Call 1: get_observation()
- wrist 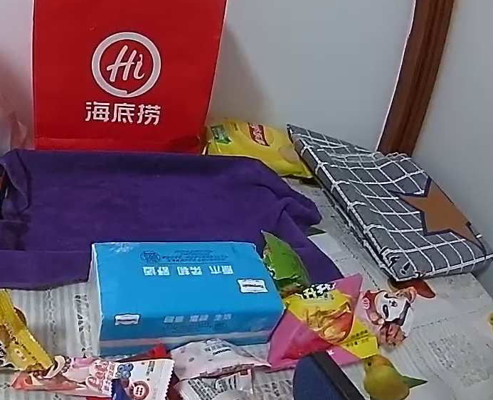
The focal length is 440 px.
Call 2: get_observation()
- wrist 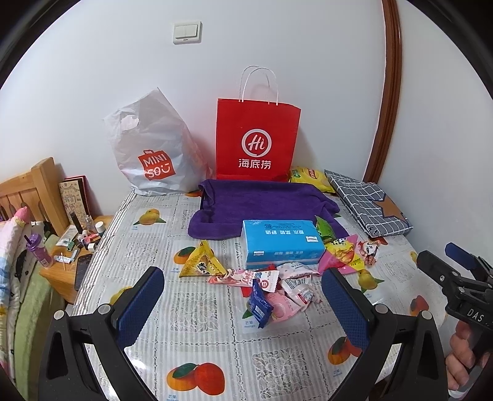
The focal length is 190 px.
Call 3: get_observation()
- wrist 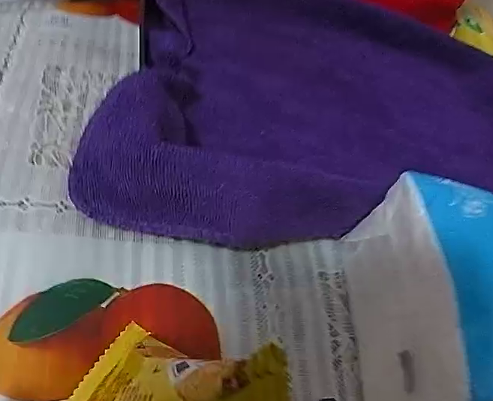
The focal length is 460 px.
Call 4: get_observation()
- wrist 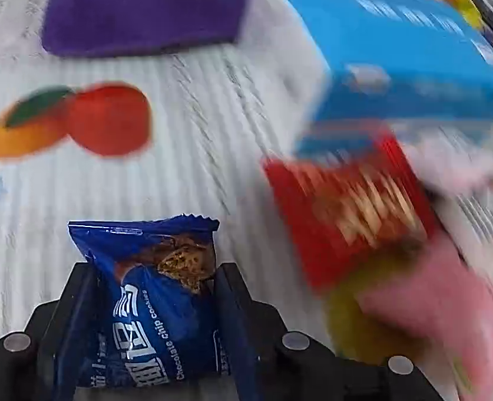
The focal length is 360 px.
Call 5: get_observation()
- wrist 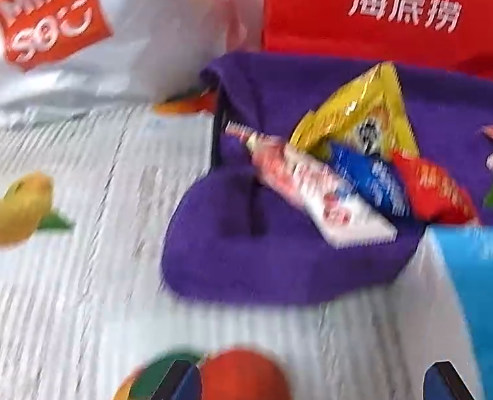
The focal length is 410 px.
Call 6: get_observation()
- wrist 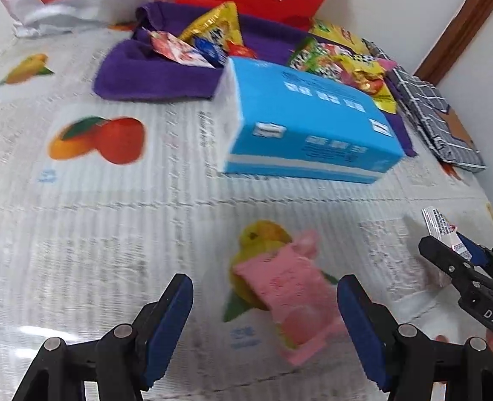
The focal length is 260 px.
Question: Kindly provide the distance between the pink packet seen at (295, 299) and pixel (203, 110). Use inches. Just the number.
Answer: 7.1

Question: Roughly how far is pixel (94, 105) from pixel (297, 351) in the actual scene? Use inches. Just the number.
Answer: 9.7

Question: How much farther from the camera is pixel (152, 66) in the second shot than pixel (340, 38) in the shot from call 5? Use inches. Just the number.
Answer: 3.8

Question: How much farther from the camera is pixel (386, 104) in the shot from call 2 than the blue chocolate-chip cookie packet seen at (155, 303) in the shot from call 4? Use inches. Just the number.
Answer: 16.5

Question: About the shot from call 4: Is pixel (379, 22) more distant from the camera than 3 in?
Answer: yes

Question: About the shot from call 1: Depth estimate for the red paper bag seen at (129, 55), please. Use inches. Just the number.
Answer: 19.4

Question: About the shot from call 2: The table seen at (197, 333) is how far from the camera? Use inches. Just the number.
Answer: 9.5

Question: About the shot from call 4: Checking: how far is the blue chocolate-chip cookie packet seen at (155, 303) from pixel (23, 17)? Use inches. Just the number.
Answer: 8.9

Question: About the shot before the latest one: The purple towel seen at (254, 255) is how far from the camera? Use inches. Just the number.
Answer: 6.9

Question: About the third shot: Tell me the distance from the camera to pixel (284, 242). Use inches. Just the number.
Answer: 7.7

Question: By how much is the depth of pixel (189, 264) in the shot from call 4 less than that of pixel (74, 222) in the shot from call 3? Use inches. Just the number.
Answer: 2.5

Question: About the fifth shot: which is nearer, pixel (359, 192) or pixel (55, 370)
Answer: pixel (55, 370)

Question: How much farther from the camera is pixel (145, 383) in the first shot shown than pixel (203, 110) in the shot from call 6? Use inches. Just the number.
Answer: 1.8

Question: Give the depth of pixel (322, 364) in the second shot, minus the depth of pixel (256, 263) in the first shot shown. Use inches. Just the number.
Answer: -7.4

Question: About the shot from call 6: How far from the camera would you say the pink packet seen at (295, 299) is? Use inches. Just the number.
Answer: 4.9

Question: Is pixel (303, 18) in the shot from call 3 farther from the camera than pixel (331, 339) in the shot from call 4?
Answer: yes

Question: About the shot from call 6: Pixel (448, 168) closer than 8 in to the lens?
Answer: no

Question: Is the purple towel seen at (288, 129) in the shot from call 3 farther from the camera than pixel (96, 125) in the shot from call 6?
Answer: yes

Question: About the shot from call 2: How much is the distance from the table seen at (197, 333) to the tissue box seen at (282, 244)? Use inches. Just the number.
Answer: 8.3

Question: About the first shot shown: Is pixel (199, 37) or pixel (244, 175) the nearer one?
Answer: pixel (199, 37)

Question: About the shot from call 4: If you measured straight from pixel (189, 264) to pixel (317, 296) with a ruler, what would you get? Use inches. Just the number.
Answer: 2.1

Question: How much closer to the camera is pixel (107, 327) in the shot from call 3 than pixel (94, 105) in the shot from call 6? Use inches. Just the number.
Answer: 1.9

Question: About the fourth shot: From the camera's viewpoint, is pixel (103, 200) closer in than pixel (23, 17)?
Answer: yes

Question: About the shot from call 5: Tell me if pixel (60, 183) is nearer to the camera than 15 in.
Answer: yes

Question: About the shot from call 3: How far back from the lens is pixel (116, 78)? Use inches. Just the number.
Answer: 9.3

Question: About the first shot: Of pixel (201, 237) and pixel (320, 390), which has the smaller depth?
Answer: pixel (320, 390)

